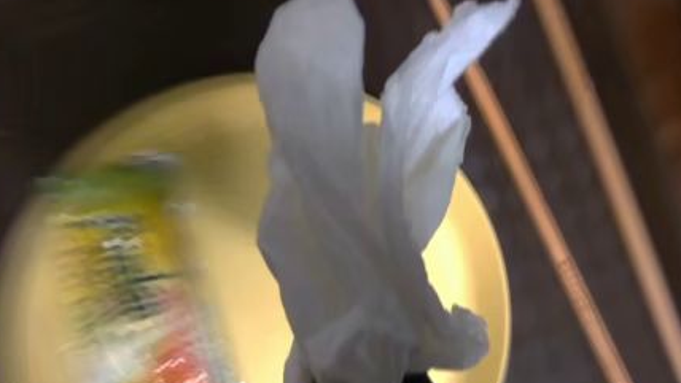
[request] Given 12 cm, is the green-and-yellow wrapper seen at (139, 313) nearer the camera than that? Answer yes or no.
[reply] no
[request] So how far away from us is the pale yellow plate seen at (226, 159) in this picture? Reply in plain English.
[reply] About 21.5 cm.
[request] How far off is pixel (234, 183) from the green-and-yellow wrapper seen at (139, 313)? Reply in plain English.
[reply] 6.1 cm or so.
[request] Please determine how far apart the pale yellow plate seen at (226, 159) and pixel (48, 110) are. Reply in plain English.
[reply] My estimate is 7.2 cm.
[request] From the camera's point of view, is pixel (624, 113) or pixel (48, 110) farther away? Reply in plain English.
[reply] Pixel (624, 113) is the farther one.
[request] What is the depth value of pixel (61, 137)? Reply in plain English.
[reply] It's about 20.9 cm away.
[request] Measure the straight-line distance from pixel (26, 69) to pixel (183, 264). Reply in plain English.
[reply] They're about 10.1 cm apart.
